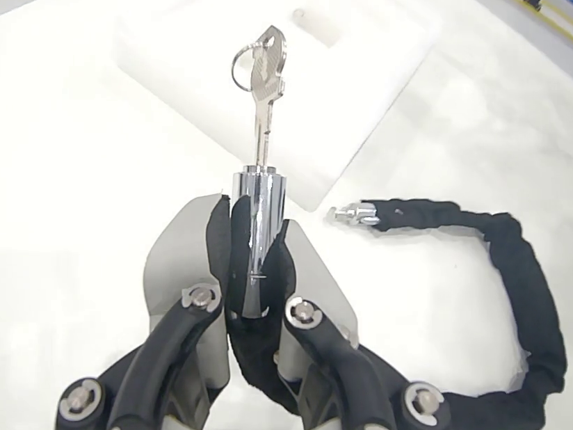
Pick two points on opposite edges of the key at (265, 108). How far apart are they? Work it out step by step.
Actual size ≈ 4.6 cm
Endpoints: (263, 168), (269, 27)
Size in pixels = sqrt((269 - 263)^2 + (168 - 27)^2) = 141 px
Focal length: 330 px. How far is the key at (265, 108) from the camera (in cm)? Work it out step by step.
Depth = focal length * actual size / size in pixels = 330 * 4.6 / 141 = 10.8 cm
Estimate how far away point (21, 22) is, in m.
0.260
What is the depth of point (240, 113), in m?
0.233
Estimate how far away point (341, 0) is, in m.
0.344
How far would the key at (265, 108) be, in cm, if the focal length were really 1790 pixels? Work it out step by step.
Depth = focal length * actual size / size in pixels = 1790 * 4.6 / 141 = 58.4 cm
